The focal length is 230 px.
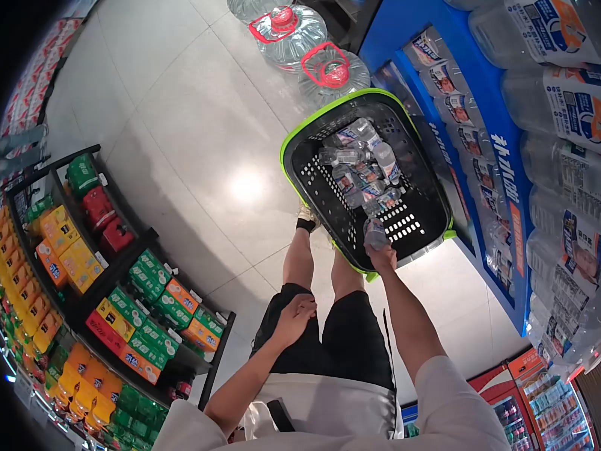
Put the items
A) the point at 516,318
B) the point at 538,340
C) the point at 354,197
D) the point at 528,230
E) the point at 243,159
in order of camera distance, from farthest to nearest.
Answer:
the point at 243,159 → the point at 354,197 → the point at 516,318 → the point at 538,340 → the point at 528,230

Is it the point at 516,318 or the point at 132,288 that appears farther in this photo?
the point at 132,288

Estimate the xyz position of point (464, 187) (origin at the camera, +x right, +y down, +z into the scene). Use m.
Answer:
(0.393, -0.101, 0.459)

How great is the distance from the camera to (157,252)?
1.285 metres

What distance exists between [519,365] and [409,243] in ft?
8.010

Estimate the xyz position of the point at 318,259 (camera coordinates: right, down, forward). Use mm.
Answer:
(86, 160, 1085)

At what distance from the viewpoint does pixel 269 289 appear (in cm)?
136.6

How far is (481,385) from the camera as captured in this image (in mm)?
1486

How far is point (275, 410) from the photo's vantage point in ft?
1.095

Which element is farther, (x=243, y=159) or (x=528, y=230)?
(x=243, y=159)

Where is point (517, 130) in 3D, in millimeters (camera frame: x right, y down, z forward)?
(252, -125, 168)

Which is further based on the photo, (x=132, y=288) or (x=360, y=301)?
(x=132, y=288)

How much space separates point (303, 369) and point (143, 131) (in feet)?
4.500

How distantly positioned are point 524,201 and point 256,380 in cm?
56.6

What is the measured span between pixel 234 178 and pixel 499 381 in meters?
2.977

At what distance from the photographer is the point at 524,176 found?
0.195m

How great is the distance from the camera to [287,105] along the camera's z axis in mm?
904

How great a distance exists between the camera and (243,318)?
1521 mm

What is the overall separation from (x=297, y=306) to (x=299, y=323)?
1.90 inches

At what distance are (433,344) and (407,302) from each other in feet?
0.411

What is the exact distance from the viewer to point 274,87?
2.869 feet

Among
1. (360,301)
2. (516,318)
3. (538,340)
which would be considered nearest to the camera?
(538,340)

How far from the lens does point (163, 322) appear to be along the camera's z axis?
1.106 metres
